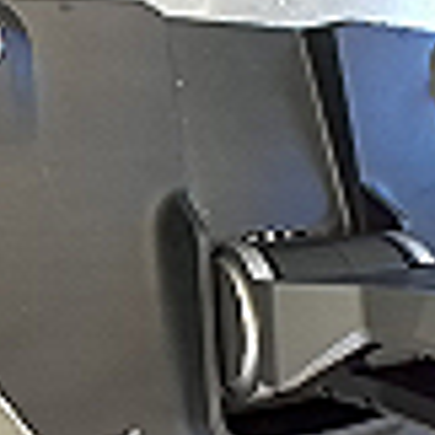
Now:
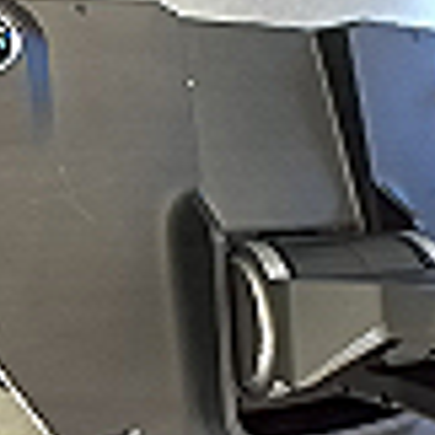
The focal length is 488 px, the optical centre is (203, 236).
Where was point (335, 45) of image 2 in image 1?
[323, 45]
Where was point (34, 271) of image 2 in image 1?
[18, 272]
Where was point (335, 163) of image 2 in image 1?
[325, 168]
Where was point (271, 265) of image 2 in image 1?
[255, 266]
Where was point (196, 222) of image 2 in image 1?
[180, 223]
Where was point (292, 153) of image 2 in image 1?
[280, 153]
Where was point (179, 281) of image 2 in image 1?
[165, 283]
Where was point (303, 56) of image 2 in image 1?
[293, 56]
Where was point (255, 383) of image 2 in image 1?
[238, 384]
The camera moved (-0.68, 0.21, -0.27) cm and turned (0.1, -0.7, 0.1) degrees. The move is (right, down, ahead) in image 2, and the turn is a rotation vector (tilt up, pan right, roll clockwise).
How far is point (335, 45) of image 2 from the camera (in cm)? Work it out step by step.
Match in image 1: (323, 45)
Lens distortion: small
With the camera's turn undone = (323, 45) rotated by (-0.1, 0.7, -0.1) degrees = (329, 45)
Disparity in x = 329 - 335 = -6 px, too small to triangulate
Depth ≈ 54.5 cm
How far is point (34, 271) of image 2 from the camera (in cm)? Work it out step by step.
Match in image 1: (18, 272)
Lens distortion: small
With the camera's turn undone = (18, 272) rotated by (-0.1, 0.7, -0.1) degrees = (25, 273)
Disparity in x = 25 - 34 = -9 px, too small to triangulate
Depth ≈ 39.6 cm
